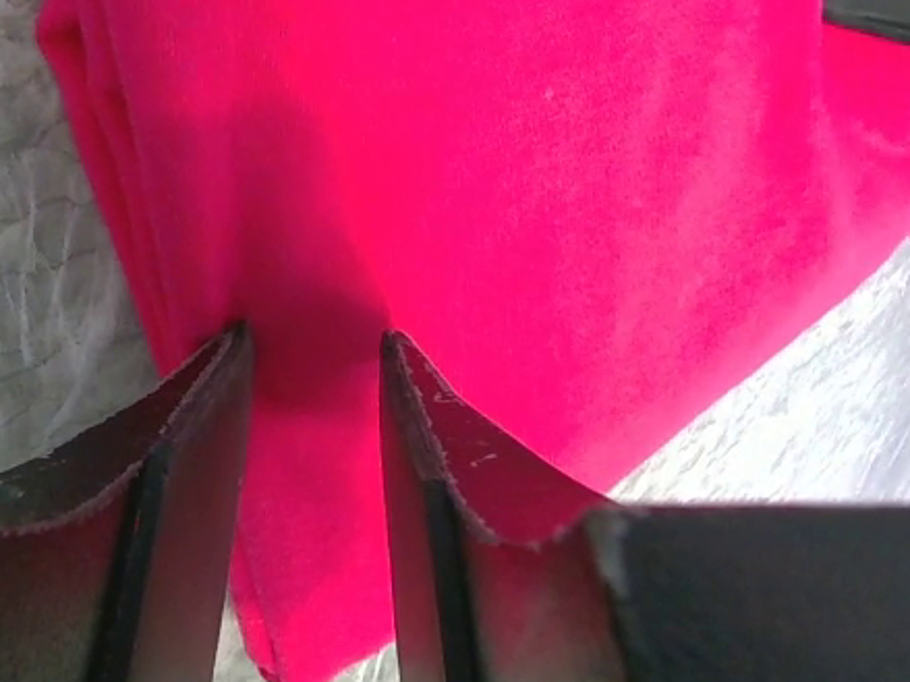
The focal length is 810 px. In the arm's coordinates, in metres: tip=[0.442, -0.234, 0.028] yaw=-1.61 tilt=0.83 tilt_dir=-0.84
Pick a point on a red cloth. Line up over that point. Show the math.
Red cloth: pixel (440, 46)
Going straight down, the gripper lands at: (311, 346)
Error right in the picture ~ 0.029 m
Error up in the picture ~ 0.052 m
Picture right, in the arm's axes = (cos(yaw), sin(yaw)) = (cos(-1.61), sin(-1.61)) = (-0.039, -0.999)
Picture up, in the arm's axes = (-sin(yaw), cos(yaw)) = (0.999, -0.039)
Move = error right * picture right + error up * picture up = 0.029 * (-0.039, -0.999) + 0.052 * (0.999, -0.039) = (0.051, -0.031) m
New position = tip + move = (0.442, -0.234) + (0.051, -0.031) = (0.493, -0.265) m
Length of the move = sqrt(0.051**2 + (-0.031)**2) = 0.060 m
Already lined up (within 0.02 m)? 0.060 >= 0.02, so no
